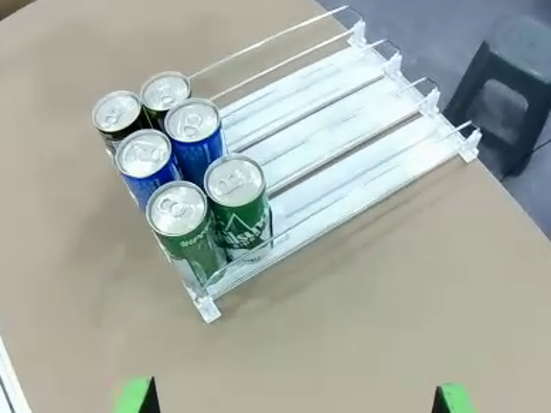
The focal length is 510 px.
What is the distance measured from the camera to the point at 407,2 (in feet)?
6.615

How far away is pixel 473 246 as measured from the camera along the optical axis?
0.538 m

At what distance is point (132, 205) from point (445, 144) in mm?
383

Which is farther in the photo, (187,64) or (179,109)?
(187,64)

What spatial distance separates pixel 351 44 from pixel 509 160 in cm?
110.0

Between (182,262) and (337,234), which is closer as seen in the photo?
(182,262)

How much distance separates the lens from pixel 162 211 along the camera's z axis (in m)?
0.421

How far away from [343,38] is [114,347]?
1.669 feet

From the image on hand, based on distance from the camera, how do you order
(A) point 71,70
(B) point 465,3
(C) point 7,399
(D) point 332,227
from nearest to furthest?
1. (D) point 332,227
2. (C) point 7,399
3. (A) point 71,70
4. (B) point 465,3

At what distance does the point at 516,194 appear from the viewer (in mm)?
1582

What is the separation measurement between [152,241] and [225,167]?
0.570 feet

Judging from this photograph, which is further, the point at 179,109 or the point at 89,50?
the point at 89,50

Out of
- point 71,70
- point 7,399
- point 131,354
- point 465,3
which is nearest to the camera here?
point 131,354

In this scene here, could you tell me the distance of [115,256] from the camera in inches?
21.91

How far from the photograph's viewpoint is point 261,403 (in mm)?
472

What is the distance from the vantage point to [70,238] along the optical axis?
1.875 feet

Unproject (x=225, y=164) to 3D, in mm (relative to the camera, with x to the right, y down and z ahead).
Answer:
(-43, -36, 440)

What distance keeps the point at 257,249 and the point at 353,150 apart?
18.8cm

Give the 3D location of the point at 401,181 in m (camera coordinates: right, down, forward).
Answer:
(0.145, -0.030, 0.577)

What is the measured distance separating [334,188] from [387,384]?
0.224 meters

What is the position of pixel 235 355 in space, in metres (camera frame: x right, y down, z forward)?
(-0.040, 0.149, 0.497)

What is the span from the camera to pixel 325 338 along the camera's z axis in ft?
1.639

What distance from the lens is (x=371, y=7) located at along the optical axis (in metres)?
2.000
